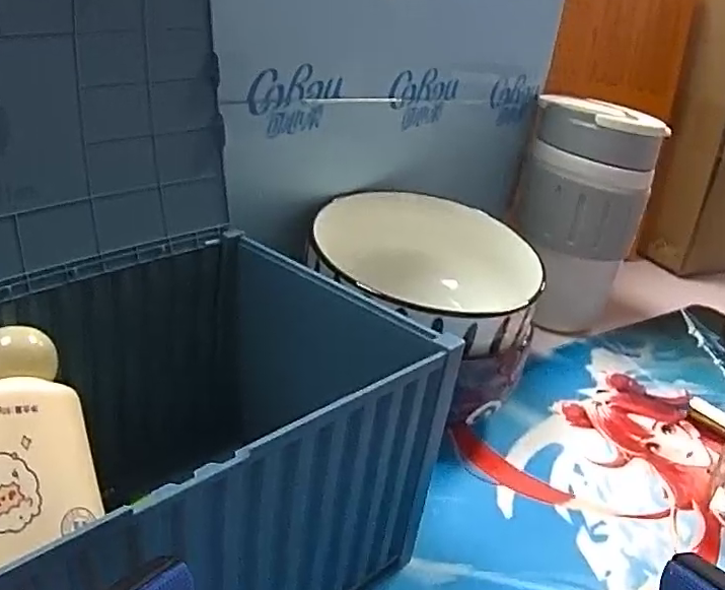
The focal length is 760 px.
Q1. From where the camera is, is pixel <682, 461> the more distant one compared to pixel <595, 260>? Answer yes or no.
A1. no

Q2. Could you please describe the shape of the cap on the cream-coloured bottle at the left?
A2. The cap is rounded, like a ball.

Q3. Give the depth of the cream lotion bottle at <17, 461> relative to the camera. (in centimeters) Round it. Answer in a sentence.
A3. The cream lotion bottle at <17, 461> has a depth from the camera of 19 cm.

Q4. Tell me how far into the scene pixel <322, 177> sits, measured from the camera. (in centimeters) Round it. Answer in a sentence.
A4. Pixel <322, 177> has a depth from the camera of 36 cm.

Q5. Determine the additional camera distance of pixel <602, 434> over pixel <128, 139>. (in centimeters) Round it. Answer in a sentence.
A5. The distance from the camera to pixel <602, 434> exceeds that to pixel <128, 139> by 12 cm.

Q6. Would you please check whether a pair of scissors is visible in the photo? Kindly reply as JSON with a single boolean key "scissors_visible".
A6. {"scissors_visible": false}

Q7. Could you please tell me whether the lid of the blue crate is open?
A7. Yes, it is open.

